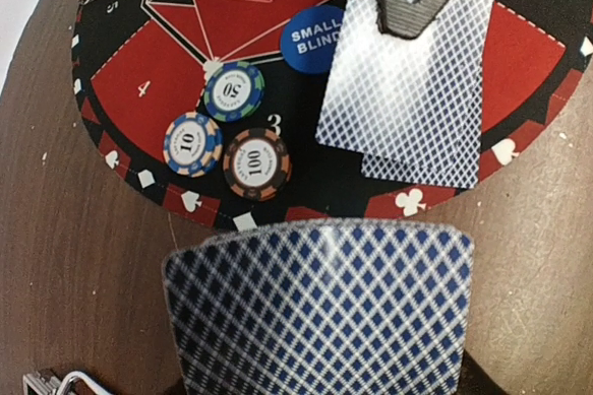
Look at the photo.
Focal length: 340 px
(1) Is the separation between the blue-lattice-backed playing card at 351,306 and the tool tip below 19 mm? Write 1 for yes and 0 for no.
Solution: 0
